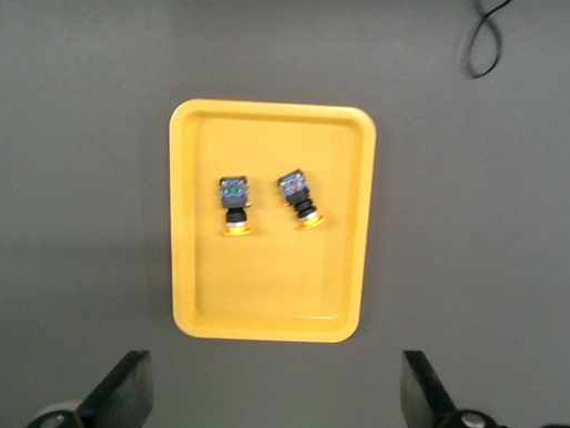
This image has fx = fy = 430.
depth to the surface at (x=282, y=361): 26.1 in.
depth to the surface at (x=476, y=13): 21.4 in.
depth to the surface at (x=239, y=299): 25.2 in.
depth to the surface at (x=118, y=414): 5.0 in.
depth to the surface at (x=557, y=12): 21.2 in.
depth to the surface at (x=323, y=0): 21.4 in.
